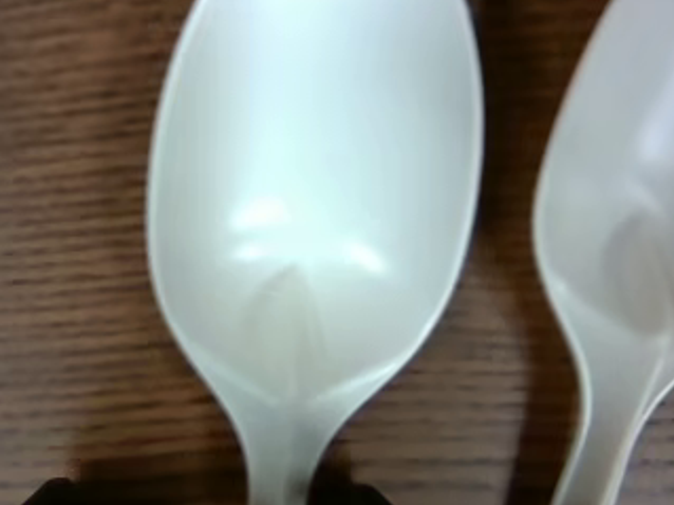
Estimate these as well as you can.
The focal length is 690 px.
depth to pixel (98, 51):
8 centimetres.
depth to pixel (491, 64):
9 centimetres.
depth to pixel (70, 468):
9 centimetres.
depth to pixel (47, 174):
8 centimetres.
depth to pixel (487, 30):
9 centimetres.
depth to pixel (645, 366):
9 centimetres.
